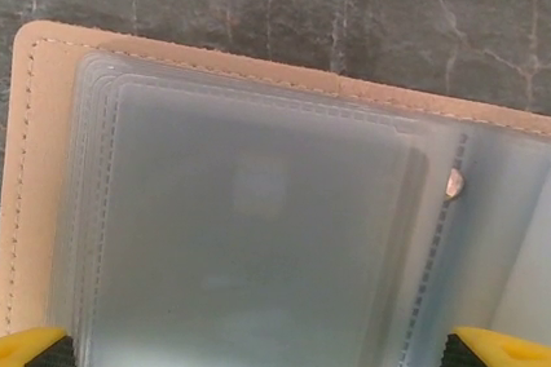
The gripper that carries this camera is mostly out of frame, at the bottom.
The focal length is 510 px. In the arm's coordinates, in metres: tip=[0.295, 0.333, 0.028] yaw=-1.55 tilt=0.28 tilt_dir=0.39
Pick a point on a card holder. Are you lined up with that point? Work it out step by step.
Card holder: at (263, 243)
Going straight down, the gripper lands at: (256, 349)
Offset right in the image ~ 0.001 m
Offset up in the image ~ 0.021 m
Image right, in the arm's axes = (cos(yaw), sin(yaw)) = (cos(-1.55), sin(-1.55)) = (0.021, -1.000)
Image up, in the arm's axes = (-sin(yaw), cos(yaw)) = (1.000, 0.021)
Move = offset right * image right + offset up * image up = 0.001 * (0.021, -1.000) + 0.021 * (1.000, 0.021) = (0.021, -0.001) m
New position = tip + move = (0.295, 0.333) + (0.021, -0.001) = (0.316, 0.332) m
Length of the move = sqrt(0.021**2 + (-0.001)**2) = 0.021 m
Lined up (within 0.02 m)? 0.021 >= 0.02, so no
